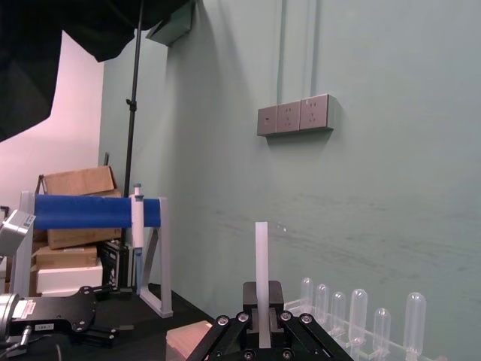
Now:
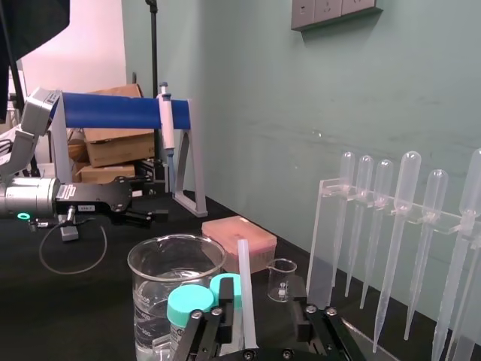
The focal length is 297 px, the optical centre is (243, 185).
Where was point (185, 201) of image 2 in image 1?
[150, 299]
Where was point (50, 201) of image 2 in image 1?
[5, 322]
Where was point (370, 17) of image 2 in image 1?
[323, 133]
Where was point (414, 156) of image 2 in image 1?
[361, 294]
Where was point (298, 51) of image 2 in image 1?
[263, 153]
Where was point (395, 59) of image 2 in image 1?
[346, 169]
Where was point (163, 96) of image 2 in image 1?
[136, 197]
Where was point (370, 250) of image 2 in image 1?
out of view
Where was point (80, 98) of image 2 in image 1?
[52, 200]
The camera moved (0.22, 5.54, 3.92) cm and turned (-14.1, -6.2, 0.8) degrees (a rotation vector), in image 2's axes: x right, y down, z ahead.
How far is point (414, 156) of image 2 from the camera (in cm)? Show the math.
In image 1: (361, 294)
Lens distortion: small
Corrected for the turn = (361, 294) rotated by (14.1, 6.2, -0.8) degrees = (393, 218)
Parallax in y = 218 - 156 = 62 px
Pixels from centre = 218 - 185 = 33 px
Depth = (focal length × move down - pixels from centre × move ahead) / parallax = (297 × 5.54 - 33 × 3.92) / 62 = (1645.38 - 129.36) / 62 = 1516.02 / 62 = 24.5 cm
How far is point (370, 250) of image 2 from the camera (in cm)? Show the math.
In image 1: out of view, so can't triangulate
Depth by eye ≈ 29.1 cm
